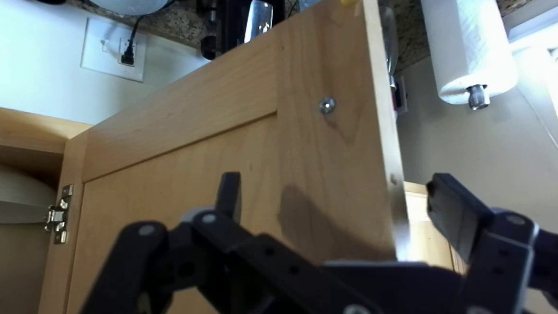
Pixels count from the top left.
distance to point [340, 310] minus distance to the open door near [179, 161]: -17.2 cm.
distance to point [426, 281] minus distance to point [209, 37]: -77.1 cm.
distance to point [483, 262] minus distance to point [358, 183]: -6.5 cm.
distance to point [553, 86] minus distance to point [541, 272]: 67.4 cm.
